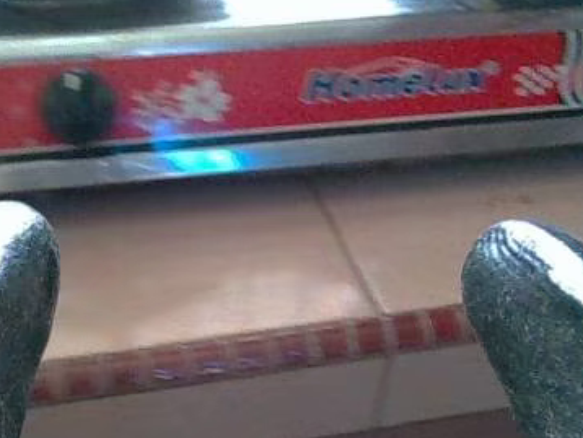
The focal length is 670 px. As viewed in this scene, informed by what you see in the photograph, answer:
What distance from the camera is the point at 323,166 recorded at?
37.7 cm

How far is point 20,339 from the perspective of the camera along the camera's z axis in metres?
0.08

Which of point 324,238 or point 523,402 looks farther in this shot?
point 324,238

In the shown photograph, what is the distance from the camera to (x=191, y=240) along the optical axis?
0.36 meters

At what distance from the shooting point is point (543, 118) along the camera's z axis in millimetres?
401

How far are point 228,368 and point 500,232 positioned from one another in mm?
218

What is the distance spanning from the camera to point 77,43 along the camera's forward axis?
334 millimetres

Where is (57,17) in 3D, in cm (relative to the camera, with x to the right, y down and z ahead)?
(-13.3, -11.5, 35.9)

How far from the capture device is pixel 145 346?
296 millimetres

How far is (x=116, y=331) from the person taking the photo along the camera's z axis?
30.2cm

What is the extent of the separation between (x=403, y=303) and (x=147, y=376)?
5.08 inches

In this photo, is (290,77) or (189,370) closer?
(189,370)

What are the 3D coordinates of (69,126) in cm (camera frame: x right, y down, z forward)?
(-11.4, -4.8, 32.6)

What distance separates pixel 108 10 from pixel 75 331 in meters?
0.19

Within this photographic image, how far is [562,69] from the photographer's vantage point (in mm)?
402

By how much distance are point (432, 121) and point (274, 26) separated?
0.10 metres

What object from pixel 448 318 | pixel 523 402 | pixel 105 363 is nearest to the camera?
pixel 523 402

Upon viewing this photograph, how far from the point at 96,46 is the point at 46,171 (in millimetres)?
72

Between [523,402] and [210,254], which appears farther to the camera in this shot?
[210,254]

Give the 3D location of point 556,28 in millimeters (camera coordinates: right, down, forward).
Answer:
(154, -112, 400)

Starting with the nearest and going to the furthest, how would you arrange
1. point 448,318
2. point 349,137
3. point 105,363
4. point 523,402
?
1. point 523,402
2. point 105,363
3. point 448,318
4. point 349,137

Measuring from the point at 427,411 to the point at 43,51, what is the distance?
0.28m

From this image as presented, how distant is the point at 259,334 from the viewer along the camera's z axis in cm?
30.8
